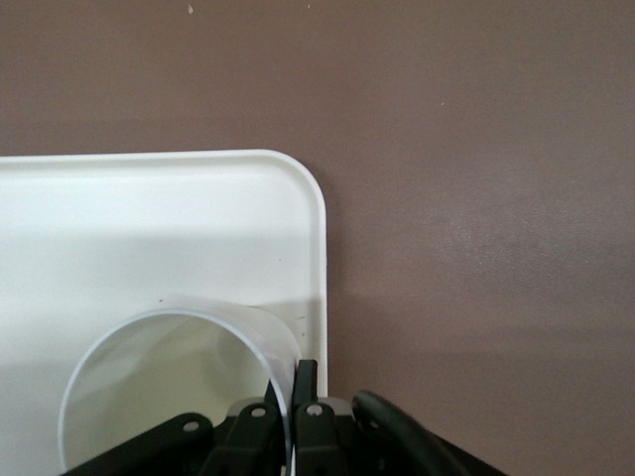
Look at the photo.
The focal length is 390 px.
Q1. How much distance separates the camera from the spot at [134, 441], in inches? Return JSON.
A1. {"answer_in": 4.0}

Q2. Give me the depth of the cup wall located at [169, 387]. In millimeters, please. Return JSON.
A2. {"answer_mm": 180}

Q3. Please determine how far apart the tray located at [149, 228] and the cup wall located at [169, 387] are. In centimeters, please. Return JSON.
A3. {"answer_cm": 8.1}

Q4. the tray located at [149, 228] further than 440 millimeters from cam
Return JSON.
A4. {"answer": false}

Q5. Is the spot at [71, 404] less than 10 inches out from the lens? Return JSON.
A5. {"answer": true}

